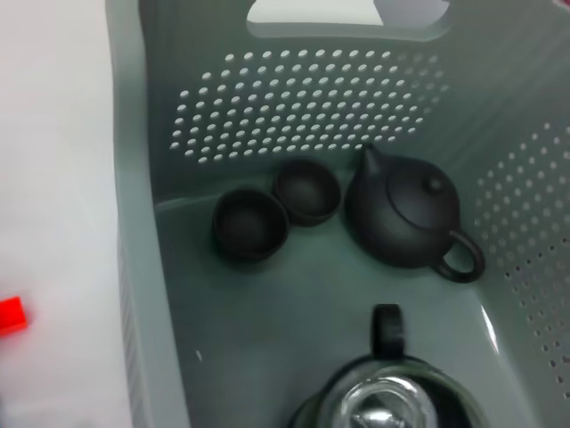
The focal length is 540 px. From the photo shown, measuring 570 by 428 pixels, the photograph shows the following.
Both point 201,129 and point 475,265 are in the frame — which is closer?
point 201,129

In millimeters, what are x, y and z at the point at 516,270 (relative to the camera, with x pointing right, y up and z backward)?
(147, -35, -355)

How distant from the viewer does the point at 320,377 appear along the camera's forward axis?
33.2cm

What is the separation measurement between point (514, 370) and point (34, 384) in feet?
0.979

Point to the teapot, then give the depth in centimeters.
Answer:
(404, 214), 34.2 centimeters

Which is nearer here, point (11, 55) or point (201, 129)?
point (201, 129)

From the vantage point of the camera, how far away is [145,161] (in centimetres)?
17.6

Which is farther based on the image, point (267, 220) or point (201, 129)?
point (267, 220)

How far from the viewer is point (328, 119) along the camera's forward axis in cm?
34.2

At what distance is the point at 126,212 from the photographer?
170 mm

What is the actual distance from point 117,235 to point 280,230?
0.336 ft

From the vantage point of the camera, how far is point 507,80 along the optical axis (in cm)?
32.0

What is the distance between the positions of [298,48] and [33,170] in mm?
186

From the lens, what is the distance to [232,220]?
1.149 ft

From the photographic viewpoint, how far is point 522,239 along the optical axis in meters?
0.346

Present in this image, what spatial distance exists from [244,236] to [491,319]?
184 mm

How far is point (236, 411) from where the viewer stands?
0.308 meters

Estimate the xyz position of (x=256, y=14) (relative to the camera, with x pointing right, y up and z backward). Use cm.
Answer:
(-2.9, 17.5, -47.1)
